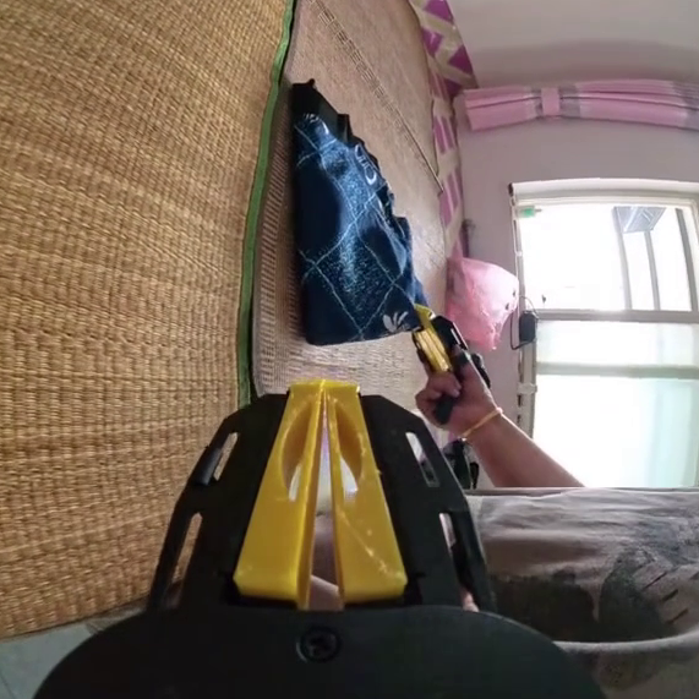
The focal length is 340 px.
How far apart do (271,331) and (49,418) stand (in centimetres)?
23.9

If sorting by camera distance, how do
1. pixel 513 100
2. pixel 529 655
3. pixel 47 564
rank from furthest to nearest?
pixel 513 100
pixel 47 564
pixel 529 655

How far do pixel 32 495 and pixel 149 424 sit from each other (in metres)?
0.100

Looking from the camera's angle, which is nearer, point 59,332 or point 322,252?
point 59,332

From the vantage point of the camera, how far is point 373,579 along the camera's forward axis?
0.060 meters

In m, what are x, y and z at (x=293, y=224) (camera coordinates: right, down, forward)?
(-0.067, -0.153, 0.405)

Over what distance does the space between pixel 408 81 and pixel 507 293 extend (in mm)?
810

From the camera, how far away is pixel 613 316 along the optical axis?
1446 mm

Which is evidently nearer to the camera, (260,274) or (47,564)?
(47,564)

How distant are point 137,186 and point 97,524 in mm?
244

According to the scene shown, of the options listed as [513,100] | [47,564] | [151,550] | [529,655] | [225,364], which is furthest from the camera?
[513,100]

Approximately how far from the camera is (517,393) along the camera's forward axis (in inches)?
60.41

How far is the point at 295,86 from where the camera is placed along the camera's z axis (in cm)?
38.4

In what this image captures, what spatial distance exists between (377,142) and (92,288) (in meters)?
0.663

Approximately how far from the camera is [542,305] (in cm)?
163.3

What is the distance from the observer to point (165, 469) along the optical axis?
0.761ft

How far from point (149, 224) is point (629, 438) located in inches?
80.13

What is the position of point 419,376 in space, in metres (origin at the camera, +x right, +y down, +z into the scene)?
(0.178, 0.067, 0.865)

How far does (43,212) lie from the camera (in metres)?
0.153

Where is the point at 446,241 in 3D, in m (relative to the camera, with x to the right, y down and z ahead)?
(0.351, -0.392, 1.200)

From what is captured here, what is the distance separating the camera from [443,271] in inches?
43.81

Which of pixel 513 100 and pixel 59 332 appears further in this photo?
pixel 513 100

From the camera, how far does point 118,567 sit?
173mm
